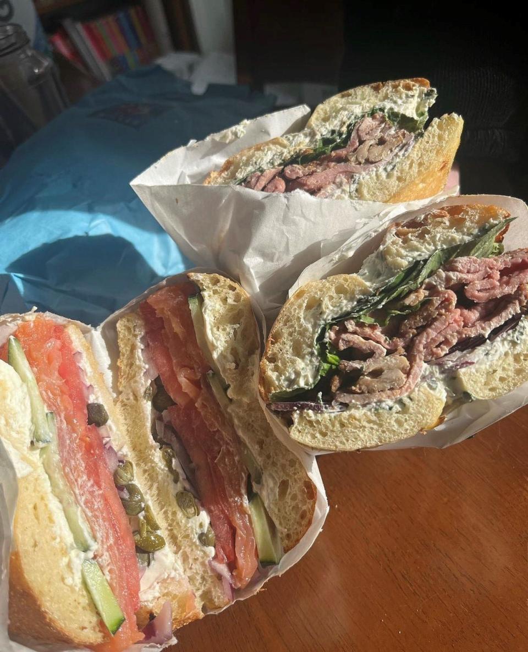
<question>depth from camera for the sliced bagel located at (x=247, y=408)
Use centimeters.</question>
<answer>~22.8 cm</answer>
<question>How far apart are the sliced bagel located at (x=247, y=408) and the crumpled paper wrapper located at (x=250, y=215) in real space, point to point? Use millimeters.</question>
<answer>~69 mm</answer>
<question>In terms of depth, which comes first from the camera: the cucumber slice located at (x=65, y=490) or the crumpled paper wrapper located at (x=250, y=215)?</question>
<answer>The cucumber slice</answer>
